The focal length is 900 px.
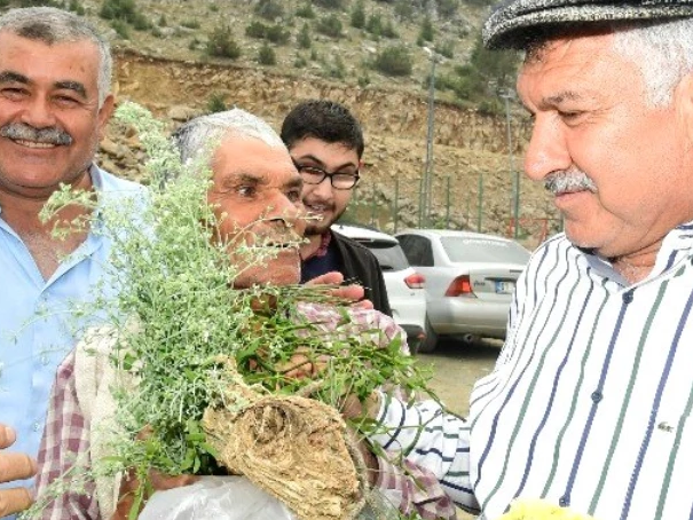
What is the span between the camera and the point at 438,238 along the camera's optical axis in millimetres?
12873

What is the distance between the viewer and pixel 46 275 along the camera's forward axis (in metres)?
2.84

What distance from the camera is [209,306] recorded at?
1.60m

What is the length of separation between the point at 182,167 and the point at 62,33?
1499 millimetres

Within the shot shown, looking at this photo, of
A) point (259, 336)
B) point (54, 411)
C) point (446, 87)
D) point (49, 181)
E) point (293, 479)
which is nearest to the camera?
point (293, 479)

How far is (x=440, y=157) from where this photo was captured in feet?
127

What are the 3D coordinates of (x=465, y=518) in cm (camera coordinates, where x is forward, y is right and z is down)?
(649, 87, 187)

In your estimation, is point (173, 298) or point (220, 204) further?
point (220, 204)

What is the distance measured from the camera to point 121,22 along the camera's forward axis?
39555 millimetres

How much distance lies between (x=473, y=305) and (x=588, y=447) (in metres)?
10.6

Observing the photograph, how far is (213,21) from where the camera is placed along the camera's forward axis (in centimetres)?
4474

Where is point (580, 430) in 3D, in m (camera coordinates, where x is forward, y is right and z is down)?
(1.68, 0.45, 0.33)

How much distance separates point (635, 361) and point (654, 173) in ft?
1.19

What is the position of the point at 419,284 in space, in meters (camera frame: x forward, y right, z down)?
(11.00, 0.91, 0.30)

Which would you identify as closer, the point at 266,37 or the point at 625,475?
the point at 625,475

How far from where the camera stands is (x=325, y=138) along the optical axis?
385 centimetres

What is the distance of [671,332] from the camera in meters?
1.65

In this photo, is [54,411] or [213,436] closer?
[213,436]

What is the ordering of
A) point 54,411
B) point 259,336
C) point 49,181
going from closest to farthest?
point 259,336 < point 54,411 < point 49,181

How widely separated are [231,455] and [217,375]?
0.52ft

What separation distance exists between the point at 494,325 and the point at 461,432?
10306 mm

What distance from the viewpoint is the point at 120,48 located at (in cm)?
3615

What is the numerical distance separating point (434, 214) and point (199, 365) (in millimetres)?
32825
